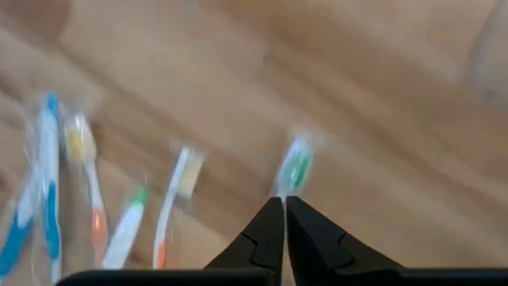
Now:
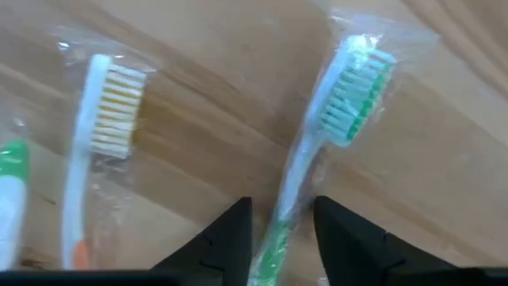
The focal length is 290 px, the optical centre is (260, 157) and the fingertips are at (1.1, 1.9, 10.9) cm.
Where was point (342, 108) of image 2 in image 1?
[292, 172]
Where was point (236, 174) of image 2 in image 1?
[243, 207]
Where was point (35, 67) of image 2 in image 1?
[157, 154]
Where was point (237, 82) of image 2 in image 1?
[244, 159]
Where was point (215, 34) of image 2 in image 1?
[235, 136]
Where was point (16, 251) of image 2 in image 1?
[130, 248]
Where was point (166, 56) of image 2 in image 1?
[213, 148]
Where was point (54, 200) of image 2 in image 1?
[153, 221]
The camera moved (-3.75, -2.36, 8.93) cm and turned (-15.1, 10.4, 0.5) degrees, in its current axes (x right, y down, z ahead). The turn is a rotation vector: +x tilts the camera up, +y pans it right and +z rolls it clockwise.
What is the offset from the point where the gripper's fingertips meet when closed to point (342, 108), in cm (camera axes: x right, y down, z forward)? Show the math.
In image 1: (292, 172)
Lens distortion: small
With the camera's turn undone = (292, 172) rotated by (15.1, -10.4, -0.5) degrees = (239, 94)
Disparity in x = 239 - 342 = -103 px
Pixels from centre = 239 - 260 = -21 px
Depth = (focal length × move right - pixels from centre × move ahead) / disparity = (290 × (-3.75) - (-21) × 8.93) / (-103) = (-1087.5 - (-187.53)) / (-103) = -899.97 / (-103) = 8.7 cm
Right of the camera = (x - centre x) × depth / focal length = (342 - 260) × 8.7 / 290 = 2.5 cm
Down from the camera = (y - centre y) × depth / focal length = (108 - 157) × 8.7 / 290 = -1.5 cm
From the fingertips = (right, down, depth) - fingertips = (2.5, -1.5, 8.7) - (1.1, 1.9, 10.9) = (1.4, -3.4, -2.2) cm
If I closed now, would that point be between the fingertips? no
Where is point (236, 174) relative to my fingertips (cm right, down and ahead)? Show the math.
In image 1: (243, 207)
Lens distortion: small
With the camera's turn undone = (243, 207) rotated by (15.1, -10.4, -0.5) degrees = (189, 130)
Disparity in x = 189 - 236 = -47 px
Pixels from centre = 189 - 260 = -71 px
Depth = (focal length × move right - pixels from centre × move ahead) / disparity = (290 × (-3.75) - (-71) × 8.93) / (-47) = (-1087.5 - (-634.03)) / (-47) = -453.47 / (-47) = 9.6 cm
Right of the camera = (x - centre x) × depth / focal length = (236 - 260) × 9.6 / 290 = -0.8 cm
Down from the camera = (y - centre y) × depth / focal length = (174 - 157) × 9.6 / 290 = 0.6 cm
From the fingertips = (right, down, depth) - fingertips = (-0.8, 0.6, 9.6) - (1.1, 1.9, 10.9) = (-1.9, -1.3, -1.3) cm
If I closed now, would that point be between the fingertips? maybe
